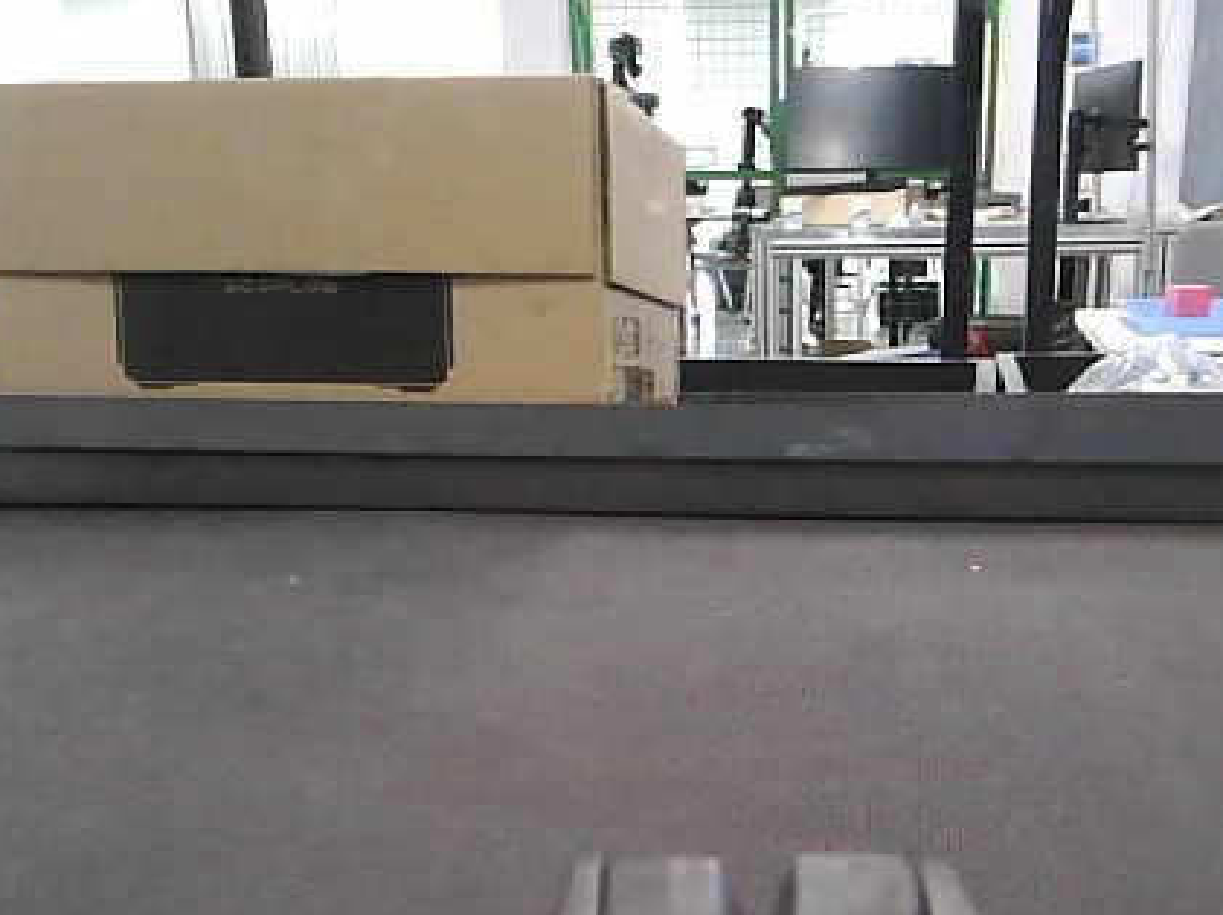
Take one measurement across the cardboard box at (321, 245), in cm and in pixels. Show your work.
Real size ≈ 20.5 cm
Edge pixels: (321, 82), (321, 396)
Size in pixels = 396 − 82 = 314 px
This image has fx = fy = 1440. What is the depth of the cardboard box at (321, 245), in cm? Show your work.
Depth = focal length × real size ÷ size in pixels = 1440 × 20.5 ÷ 314 = 94.0 cm
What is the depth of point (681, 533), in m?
0.93
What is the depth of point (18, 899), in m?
0.49
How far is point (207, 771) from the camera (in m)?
0.59
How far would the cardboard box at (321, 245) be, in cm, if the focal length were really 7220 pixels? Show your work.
Depth = focal length × real size ÷ size in pixels = 7220 × 20.5 ÷ 314 = 471.4 cm
